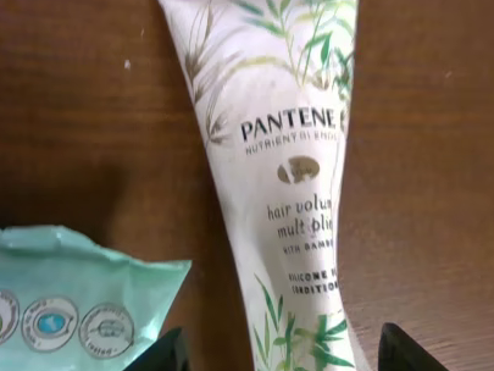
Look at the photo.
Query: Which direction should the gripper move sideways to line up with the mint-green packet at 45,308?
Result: left
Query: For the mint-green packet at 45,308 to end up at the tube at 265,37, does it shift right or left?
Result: right
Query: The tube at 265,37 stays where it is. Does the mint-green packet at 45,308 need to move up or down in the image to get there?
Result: up
